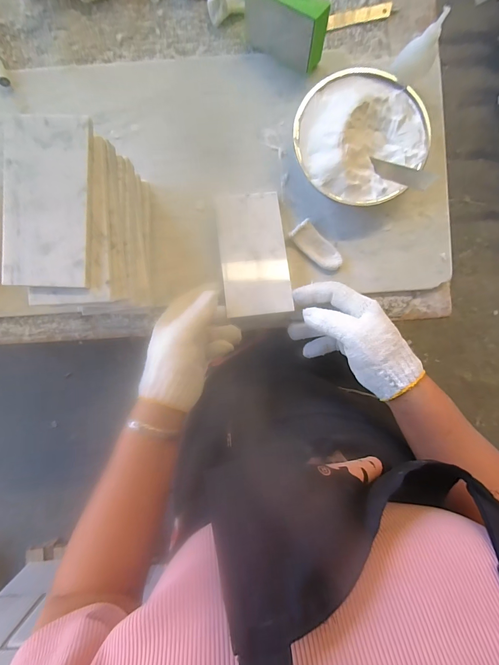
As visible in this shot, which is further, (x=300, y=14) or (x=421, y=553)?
(x=300, y=14)

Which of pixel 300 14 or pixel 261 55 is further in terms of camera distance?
pixel 261 55

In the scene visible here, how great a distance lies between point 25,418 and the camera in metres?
1.295

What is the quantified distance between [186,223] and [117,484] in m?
0.299

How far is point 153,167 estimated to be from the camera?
1.304 ft

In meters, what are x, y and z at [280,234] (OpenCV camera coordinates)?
(0.036, -0.115, 0.374)

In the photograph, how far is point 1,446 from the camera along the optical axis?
4.221 ft

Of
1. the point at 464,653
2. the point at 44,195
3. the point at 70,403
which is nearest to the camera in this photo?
the point at 464,653

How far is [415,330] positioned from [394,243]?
96.6cm

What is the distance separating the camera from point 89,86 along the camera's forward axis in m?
0.390

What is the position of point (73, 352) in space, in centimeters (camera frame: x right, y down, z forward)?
(-67.4, 7.7, 122.2)

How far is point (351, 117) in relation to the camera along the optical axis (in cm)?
34.6

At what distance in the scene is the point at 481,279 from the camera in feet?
4.327

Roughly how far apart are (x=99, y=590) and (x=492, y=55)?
1.817 meters

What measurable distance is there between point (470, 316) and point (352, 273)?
3.972ft

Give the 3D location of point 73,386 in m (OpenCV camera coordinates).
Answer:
(-0.680, 0.208, 1.233)

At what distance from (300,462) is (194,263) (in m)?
0.258

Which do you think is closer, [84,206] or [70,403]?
[84,206]

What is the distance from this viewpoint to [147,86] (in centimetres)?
39.6

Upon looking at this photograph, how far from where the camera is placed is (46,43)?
0.404m

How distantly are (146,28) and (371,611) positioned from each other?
24.23 inches

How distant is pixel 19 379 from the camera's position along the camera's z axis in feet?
4.167

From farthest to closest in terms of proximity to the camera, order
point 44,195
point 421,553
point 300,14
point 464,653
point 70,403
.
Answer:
point 70,403 > point 300,14 > point 44,195 > point 421,553 > point 464,653
